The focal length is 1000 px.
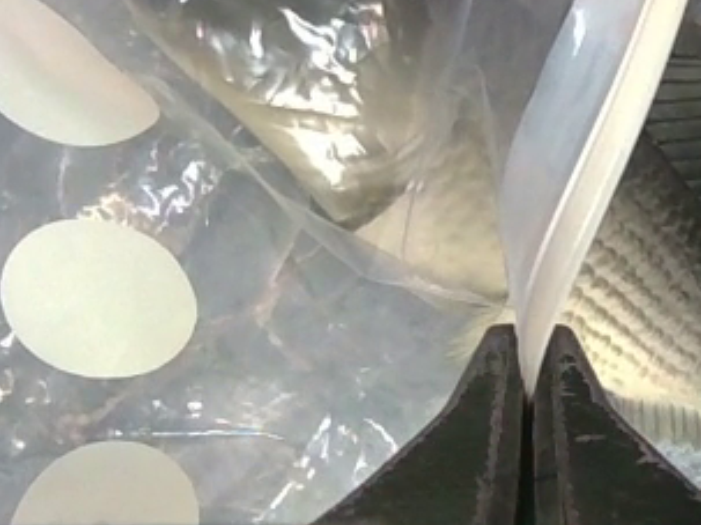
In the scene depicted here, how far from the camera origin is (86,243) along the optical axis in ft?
0.735

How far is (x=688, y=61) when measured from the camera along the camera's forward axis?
0.716 ft

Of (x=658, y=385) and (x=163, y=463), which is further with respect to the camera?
(x=163, y=463)

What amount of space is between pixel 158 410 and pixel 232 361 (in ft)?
0.063

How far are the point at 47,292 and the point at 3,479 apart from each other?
0.144ft

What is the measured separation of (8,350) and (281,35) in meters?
0.088

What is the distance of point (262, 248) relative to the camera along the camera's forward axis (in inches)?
8.96

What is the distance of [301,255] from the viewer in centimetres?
22.9

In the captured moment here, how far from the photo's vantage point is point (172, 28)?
210mm

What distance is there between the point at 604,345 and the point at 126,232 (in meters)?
0.104

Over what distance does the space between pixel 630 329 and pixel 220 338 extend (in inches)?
3.57

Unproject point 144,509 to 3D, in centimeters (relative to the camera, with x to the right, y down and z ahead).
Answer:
(-4.5, 5.6, 24.2)

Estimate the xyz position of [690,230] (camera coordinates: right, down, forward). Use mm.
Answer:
(71, -7, 200)

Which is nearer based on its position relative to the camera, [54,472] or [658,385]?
[658,385]

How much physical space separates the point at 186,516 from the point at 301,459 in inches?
1.14

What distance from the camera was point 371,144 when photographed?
0.216 m

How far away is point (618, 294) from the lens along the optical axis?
199mm

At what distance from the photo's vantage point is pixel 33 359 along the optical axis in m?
0.230

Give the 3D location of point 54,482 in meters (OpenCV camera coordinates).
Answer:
(-0.063, 0.048, 0.238)

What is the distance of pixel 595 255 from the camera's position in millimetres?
195
